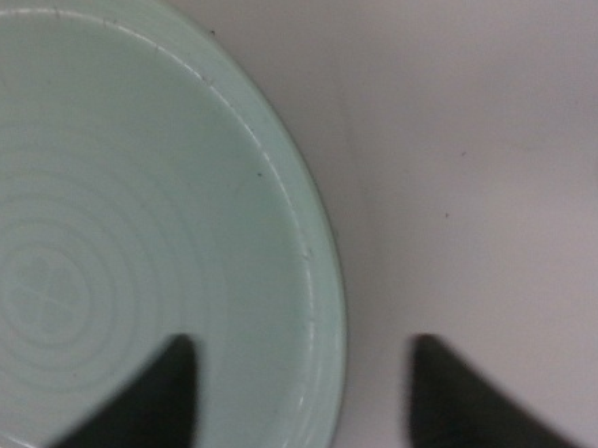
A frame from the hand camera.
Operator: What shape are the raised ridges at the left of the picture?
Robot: Concentric circles
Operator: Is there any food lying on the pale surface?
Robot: No, there is no food on it.
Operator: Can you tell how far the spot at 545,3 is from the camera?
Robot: 145mm
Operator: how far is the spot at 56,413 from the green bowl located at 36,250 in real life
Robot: 52mm
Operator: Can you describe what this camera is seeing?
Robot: A pale green round dish or lid with ringed ridges fills the left side, resting on a plain whitish surface with a few dark specks. Two blurry dark gripper fingers poke in from the bottom edge.
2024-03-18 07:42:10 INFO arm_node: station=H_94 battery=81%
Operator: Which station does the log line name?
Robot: H_94
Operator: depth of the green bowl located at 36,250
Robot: 182mm
